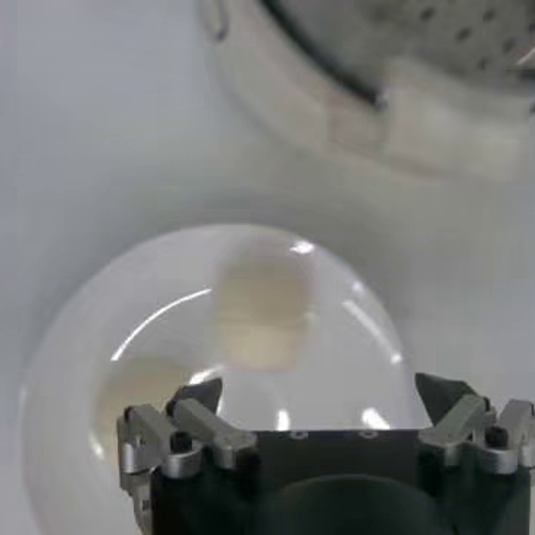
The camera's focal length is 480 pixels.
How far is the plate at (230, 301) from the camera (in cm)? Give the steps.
Physical span ≈ 29.0 cm
Edge pixels: (18, 432), (377, 299)
Span in the image = √((377 - 18)² + (432 - 299)²) = 383 px
Distance from the camera = focal length × physical span / span in the image = 480 × 29.0 / 383 = 36.3 cm
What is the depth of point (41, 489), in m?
0.34
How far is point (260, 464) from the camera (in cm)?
15.1
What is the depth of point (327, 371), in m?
0.42
